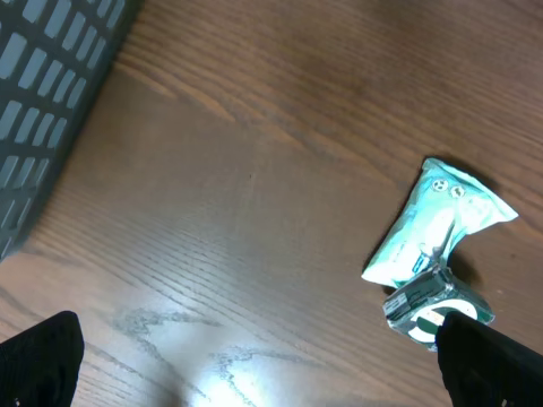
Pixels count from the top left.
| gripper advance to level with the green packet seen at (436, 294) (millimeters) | 158 |
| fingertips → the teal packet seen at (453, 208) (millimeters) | 275 |
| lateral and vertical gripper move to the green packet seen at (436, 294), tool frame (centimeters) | right by 14 and down by 12 |
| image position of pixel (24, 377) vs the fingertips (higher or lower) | lower |
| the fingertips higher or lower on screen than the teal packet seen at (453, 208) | lower |
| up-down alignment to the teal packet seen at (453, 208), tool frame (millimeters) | down by 67 |
